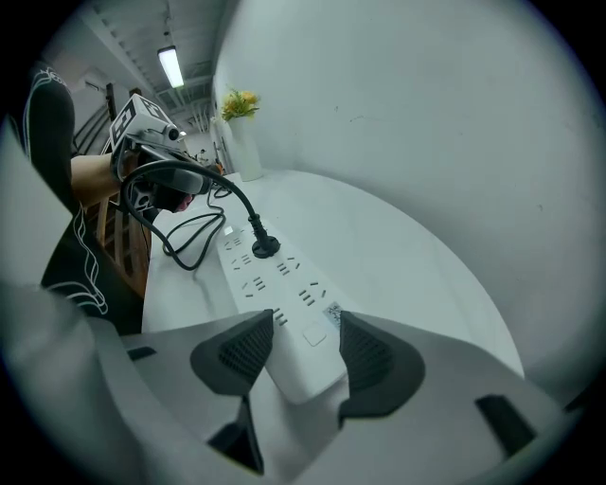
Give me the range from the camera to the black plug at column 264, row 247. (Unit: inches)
I'd estimate 6.5 in.
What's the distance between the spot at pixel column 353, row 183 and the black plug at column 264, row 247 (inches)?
Around 14.6 in.
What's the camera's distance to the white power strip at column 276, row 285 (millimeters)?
It's 140 mm away.
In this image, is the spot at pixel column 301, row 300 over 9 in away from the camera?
No.
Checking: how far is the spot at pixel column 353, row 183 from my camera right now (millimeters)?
Approximately 414 mm.
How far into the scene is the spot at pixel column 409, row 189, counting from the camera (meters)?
Close to 0.272 m.
